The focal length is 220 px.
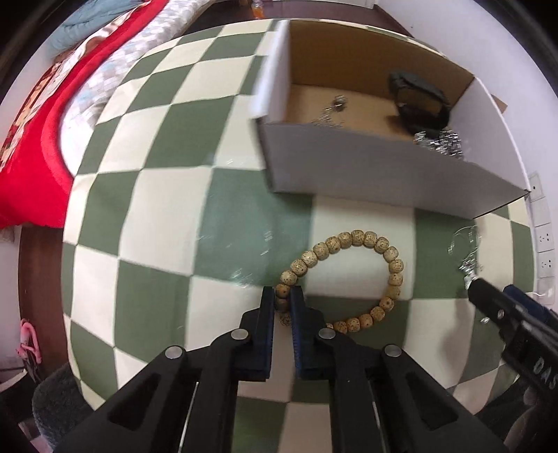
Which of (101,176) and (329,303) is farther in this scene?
(101,176)

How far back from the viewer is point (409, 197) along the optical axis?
11.9cm

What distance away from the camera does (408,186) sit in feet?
0.350

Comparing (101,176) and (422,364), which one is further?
(101,176)

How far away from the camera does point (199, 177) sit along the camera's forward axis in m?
0.147

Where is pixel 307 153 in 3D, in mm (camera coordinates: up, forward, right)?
(38, 94, 12)

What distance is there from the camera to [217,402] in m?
0.042

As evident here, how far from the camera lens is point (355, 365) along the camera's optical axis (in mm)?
57

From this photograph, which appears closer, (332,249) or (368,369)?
(368,369)

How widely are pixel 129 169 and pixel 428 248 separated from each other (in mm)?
257

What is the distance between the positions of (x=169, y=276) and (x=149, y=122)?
15.7 cm

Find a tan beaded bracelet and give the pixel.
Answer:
(352, 275)

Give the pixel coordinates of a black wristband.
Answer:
[419,94]

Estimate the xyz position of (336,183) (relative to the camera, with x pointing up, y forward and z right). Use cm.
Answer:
(3.1, 11.9, 3.2)

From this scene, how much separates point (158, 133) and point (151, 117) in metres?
0.032

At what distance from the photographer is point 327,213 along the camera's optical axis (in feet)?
0.447

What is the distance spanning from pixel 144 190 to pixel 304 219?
0.131 metres

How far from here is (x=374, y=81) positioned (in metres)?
0.139

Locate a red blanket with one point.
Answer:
[31,150]

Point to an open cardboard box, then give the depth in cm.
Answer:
[377,174], 10.2 cm

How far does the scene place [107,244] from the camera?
0.462ft

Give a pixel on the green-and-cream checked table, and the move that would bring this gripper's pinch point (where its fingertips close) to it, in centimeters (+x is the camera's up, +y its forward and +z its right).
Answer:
[167,216], offset (4.9, 1.1, -8.3)
